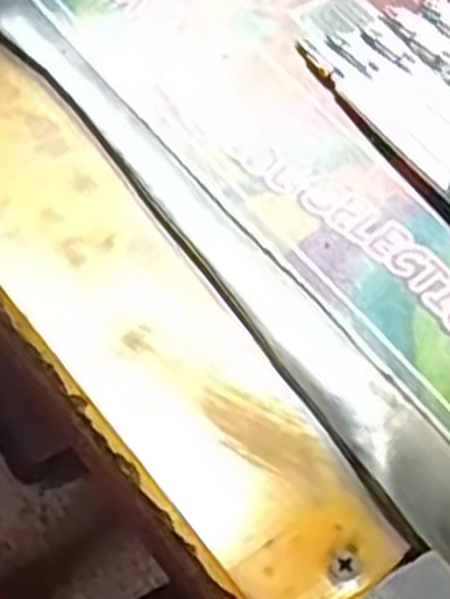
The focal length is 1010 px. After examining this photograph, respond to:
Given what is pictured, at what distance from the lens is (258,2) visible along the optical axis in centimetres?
36.5

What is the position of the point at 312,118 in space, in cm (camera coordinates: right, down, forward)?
(2.9, -6.1, 33.5)

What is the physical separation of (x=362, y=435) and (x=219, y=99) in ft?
0.43

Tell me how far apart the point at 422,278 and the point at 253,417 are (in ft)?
0.23

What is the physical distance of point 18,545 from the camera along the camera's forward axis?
3.020 ft

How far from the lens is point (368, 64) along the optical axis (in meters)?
0.35

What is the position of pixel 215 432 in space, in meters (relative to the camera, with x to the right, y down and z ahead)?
(-0.002, 0.036, 0.274)

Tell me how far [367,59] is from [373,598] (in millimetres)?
189

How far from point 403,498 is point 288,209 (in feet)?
0.32

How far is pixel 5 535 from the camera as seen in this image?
36.14 inches

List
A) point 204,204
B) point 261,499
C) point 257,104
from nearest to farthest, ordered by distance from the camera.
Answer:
1. point 261,499
2. point 204,204
3. point 257,104

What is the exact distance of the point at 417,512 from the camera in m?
0.26

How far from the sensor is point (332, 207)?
31.4 centimetres

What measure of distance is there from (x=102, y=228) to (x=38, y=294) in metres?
0.03

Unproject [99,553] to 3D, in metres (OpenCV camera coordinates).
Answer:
(-0.114, 0.231, 0.922)

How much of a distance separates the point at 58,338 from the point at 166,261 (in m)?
0.04

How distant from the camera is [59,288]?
11.53 inches

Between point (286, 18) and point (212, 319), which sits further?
point (286, 18)

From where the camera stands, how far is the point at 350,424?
271mm

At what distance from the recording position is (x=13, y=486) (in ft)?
3.03

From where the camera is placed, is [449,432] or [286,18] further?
[286,18]

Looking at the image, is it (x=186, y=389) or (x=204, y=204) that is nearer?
(x=186, y=389)

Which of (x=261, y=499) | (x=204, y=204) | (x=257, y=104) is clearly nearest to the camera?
(x=261, y=499)
